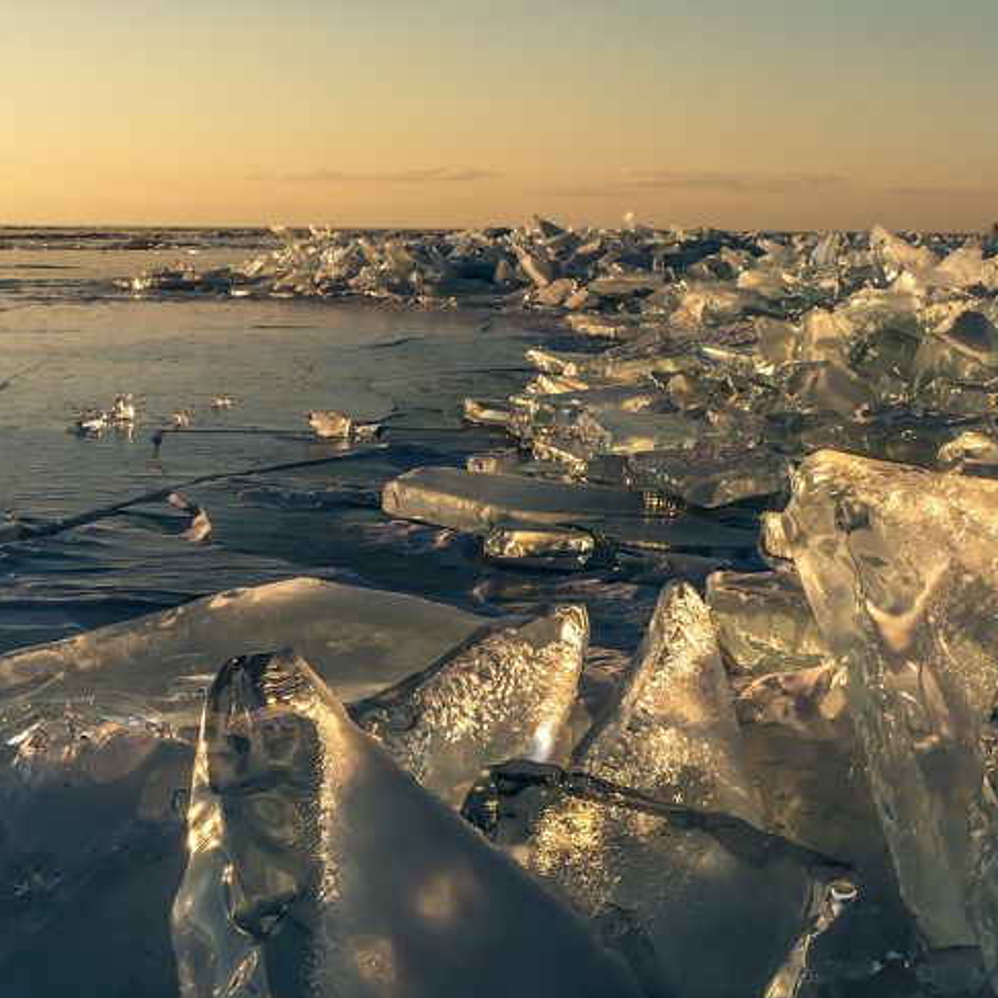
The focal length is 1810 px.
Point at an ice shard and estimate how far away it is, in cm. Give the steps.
Location: (925, 640)
Opposite edges: (908, 468), (953, 943)
Size in pixels = √((953 − 908)² + (943 − 468)²) = 477 px
True size ≈ 62.0 cm
Depth = focal length × true size ÷ size in pixels = 1810 × 62.0 ÷ 477 = 235.3 cm
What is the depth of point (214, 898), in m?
1.942
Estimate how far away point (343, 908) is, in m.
1.902
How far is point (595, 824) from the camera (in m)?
2.061
